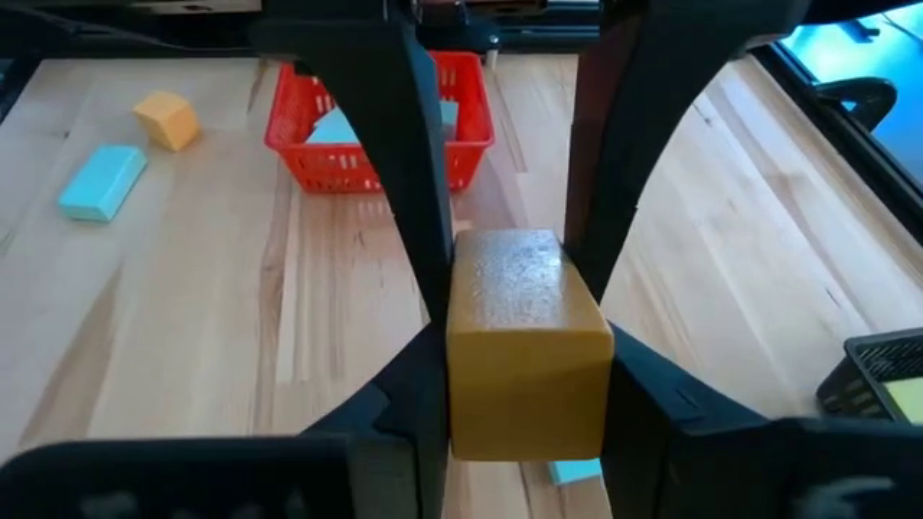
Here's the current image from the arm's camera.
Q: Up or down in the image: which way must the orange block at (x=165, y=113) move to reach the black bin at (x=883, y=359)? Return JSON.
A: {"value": "down"}
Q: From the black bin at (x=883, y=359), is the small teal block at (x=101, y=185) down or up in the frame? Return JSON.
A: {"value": "up"}
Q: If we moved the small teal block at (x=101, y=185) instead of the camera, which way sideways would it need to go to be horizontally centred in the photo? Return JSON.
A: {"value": "right"}
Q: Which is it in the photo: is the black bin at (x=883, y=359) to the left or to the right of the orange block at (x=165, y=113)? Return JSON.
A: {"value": "right"}
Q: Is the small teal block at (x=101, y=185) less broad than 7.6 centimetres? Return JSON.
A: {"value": true}
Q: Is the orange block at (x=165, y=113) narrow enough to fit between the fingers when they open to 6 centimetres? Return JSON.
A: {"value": true}
